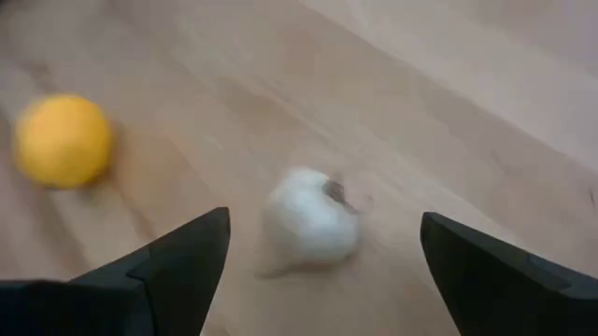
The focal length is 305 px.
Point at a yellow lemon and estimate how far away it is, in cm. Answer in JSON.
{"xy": [61, 140], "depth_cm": 18.9}
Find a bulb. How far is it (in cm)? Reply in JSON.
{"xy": [310, 225], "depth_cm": 13.9}
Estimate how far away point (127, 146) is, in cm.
22.7
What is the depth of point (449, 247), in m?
0.090
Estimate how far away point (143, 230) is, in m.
0.200
